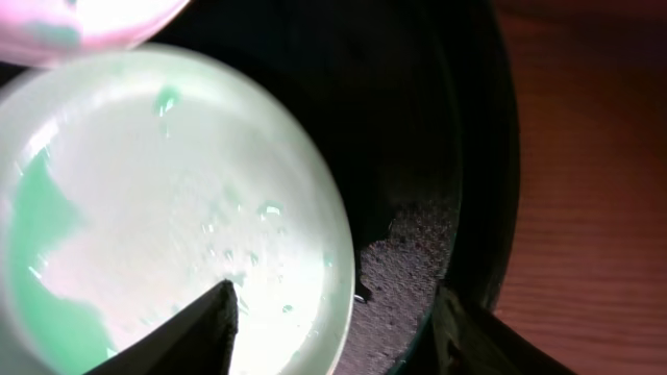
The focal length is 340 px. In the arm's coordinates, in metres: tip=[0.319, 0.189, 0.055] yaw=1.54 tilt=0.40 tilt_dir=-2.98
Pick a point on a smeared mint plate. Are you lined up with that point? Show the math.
Smeared mint plate: pixel (178, 208)
Spot straight below the gripper: (341, 258)
Error right in the picture ≈ -0.078 m
Error up in the picture ≈ 0.021 m
Picture right, in the arm's axes = (cos(yaw), sin(yaw)) = (cos(1.54), sin(1.54)) = (0.031, 1.000)
Picture up, in the arm's axes = (-sin(yaw), cos(yaw)) = (-1.000, 0.031)
Move = error right × picture right + error up × picture up = -0.078 × (0.031, 1.000) + 0.021 × (-1.000, 0.031) = (-0.023, -0.077) m
Target = tip + move = (0.319, 0.189) + (-0.023, -0.077) = (0.296, 0.112) m
Length of the move = √((-0.023)² + (-0.077)²) = 0.080 m
Lined up (within 0.02 m)? 0.080 ≥ 0.02, so no
